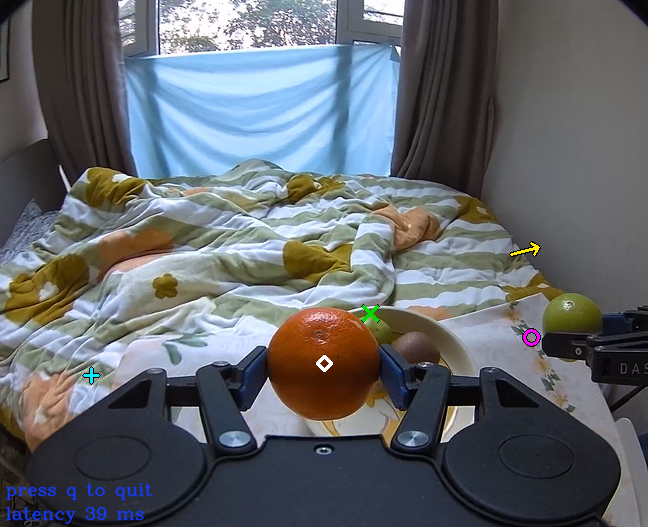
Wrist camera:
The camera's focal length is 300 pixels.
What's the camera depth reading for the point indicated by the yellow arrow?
89.9 cm
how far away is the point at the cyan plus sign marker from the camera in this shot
46.5 cm
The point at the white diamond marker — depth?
11.8 cm
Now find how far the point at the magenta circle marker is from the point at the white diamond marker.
38.6 cm
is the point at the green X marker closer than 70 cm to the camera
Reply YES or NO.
YES
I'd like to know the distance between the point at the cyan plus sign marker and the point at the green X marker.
56.8 cm
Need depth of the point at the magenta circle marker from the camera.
35.8 cm
